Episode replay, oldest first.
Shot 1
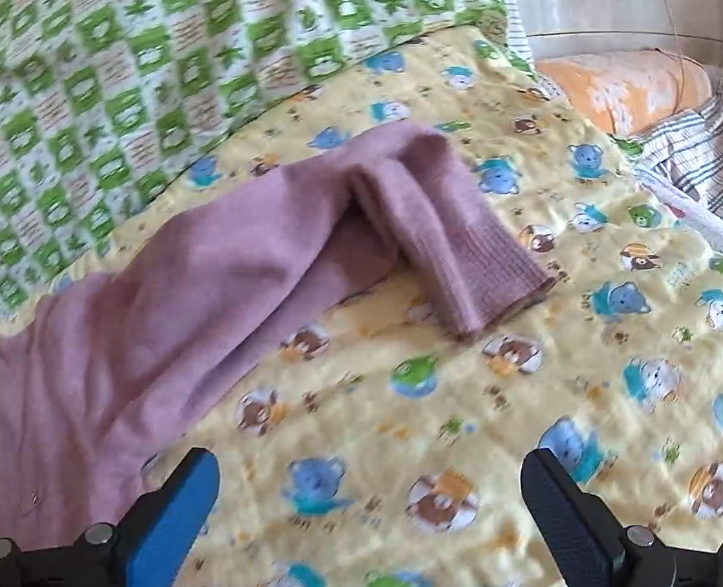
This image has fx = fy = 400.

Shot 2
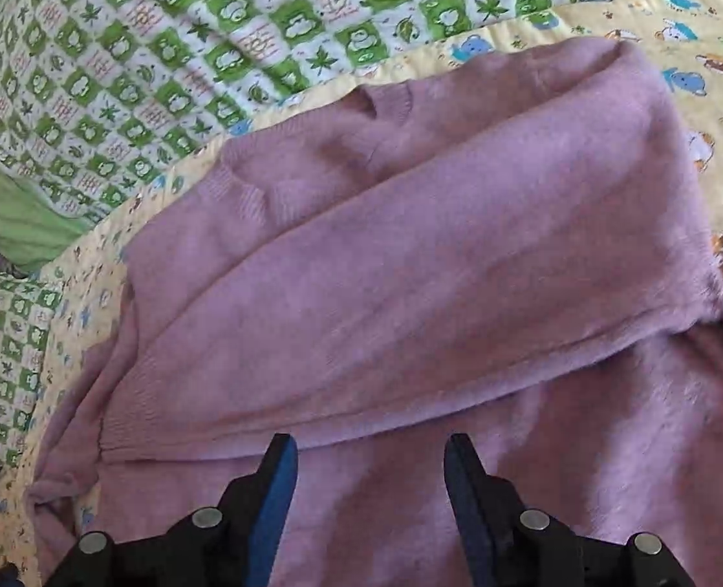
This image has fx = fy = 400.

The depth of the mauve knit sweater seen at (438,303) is 0.191 metres.
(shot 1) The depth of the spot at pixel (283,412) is 0.189 metres.
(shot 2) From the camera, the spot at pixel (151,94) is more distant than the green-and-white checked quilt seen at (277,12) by 0.063 metres.
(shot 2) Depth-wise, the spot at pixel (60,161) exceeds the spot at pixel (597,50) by 0.213 metres.
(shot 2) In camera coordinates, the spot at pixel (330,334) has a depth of 0.217 metres.
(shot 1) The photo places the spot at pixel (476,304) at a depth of 0.198 metres.
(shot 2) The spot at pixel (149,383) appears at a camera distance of 0.274 metres.
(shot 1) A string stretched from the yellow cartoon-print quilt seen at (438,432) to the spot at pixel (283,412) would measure 0.077 metres.
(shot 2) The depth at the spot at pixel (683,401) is 0.107 metres.
